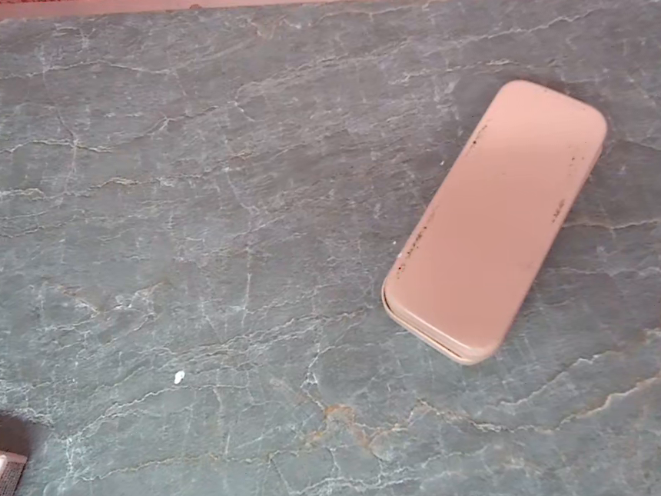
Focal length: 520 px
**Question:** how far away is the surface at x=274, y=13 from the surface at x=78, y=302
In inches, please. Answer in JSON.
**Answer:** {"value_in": 10}

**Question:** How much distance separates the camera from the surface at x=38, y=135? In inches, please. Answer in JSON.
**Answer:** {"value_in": 16}

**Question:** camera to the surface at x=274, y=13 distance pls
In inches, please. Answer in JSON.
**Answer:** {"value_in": 16}

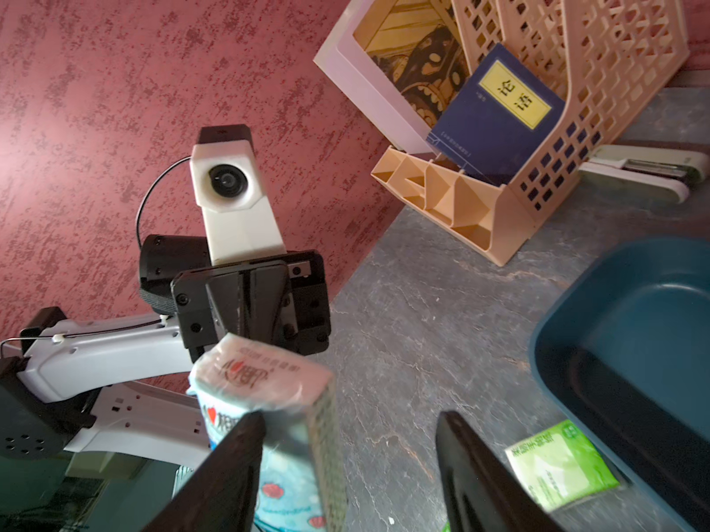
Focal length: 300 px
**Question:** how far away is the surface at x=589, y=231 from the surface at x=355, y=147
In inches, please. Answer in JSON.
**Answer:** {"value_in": 17}

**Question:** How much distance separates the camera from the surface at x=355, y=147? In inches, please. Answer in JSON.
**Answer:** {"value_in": 25}

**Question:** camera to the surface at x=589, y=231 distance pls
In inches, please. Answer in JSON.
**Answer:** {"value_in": 14}

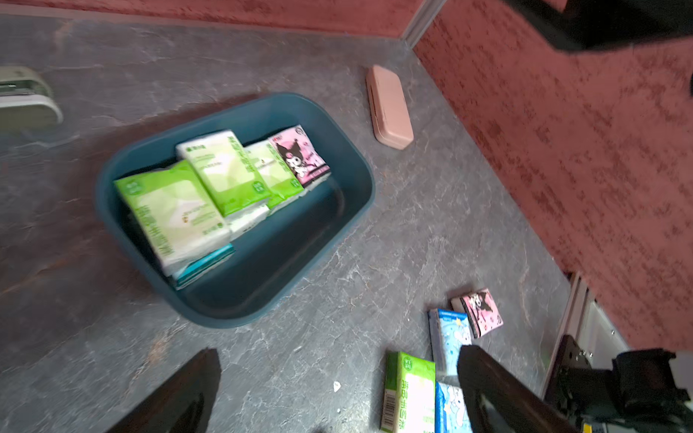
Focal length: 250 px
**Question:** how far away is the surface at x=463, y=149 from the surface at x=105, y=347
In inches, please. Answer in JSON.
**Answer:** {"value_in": 26}

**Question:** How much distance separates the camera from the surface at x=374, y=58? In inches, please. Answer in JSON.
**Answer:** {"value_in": 22}

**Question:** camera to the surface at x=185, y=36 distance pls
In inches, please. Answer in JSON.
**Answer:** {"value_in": 13}

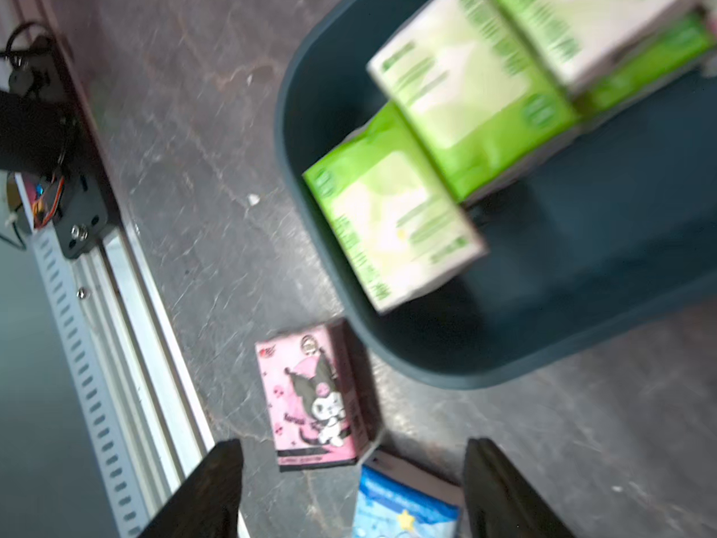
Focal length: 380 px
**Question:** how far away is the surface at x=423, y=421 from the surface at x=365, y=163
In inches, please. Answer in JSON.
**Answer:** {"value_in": 6}

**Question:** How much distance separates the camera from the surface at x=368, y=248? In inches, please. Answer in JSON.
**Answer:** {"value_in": 7}

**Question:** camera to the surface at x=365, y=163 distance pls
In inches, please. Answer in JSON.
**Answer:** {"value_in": 7}

